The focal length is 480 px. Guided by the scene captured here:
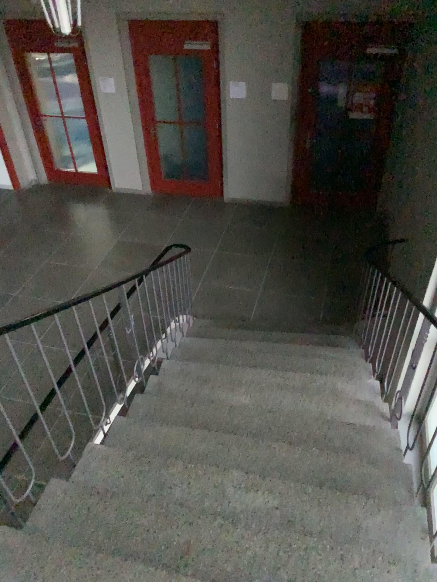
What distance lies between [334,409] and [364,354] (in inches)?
44.7

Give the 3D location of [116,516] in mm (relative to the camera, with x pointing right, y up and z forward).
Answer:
(-415, -948, 1973)

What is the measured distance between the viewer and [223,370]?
364cm

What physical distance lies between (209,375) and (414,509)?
169cm

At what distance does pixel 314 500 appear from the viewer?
2.15 m

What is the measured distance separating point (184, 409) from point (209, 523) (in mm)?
1031

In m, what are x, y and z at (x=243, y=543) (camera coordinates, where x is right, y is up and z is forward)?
(0.10, -1.00, 1.87)

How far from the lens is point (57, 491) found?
81.7 inches

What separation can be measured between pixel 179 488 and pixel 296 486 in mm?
538

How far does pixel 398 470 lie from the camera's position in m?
2.44

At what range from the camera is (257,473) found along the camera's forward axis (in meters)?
2.33

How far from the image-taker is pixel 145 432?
105 inches

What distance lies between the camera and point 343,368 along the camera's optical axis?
3789mm

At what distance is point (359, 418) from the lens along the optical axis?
2.97m

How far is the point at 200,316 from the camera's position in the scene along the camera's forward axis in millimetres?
4875

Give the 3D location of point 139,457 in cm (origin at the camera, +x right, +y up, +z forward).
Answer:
(-39, -86, 241)

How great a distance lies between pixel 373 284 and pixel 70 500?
10.3ft
